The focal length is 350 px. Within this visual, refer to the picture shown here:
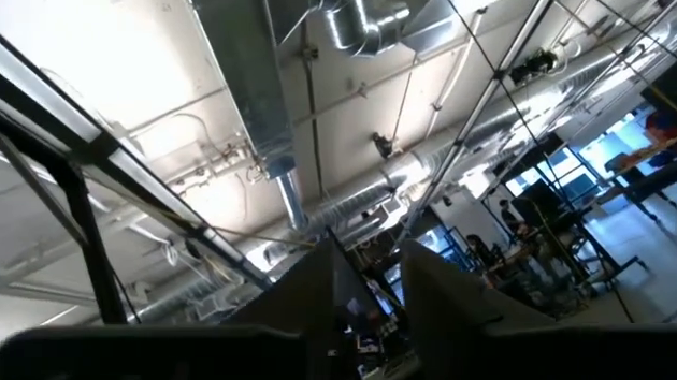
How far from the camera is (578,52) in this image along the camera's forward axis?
4290 millimetres

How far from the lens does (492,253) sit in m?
5.58

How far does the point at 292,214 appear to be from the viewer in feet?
14.68

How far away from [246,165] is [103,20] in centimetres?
157.9

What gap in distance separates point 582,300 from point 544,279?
1.887 ft

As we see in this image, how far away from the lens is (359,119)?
13.085 feet

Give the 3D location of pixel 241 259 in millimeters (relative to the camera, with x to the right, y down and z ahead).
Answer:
(-1056, 753, 3769)

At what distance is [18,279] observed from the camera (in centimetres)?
298.0

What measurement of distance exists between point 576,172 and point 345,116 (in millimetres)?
4024

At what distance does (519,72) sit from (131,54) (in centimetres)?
404.2

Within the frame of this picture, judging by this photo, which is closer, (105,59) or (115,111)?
(105,59)

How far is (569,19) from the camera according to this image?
12.390 feet

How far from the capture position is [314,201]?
16.691 ft

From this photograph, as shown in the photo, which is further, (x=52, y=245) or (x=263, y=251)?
(x=263, y=251)

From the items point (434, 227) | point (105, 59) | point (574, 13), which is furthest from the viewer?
point (434, 227)

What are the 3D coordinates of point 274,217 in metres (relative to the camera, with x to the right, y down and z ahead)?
(-0.887, 0.381, 4.833)

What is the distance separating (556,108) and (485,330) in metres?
5.85

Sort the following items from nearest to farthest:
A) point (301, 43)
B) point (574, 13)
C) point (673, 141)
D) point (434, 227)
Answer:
1. point (301, 43)
2. point (574, 13)
3. point (673, 141)
4. point (434, 227)

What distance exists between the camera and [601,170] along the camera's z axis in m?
5.21

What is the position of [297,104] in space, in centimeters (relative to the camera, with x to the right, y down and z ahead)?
(-38.4, -79.2, 323.7)

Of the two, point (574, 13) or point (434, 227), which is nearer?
point (574, 13)

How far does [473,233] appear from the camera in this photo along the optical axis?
5910mm

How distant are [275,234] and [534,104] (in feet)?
12.82
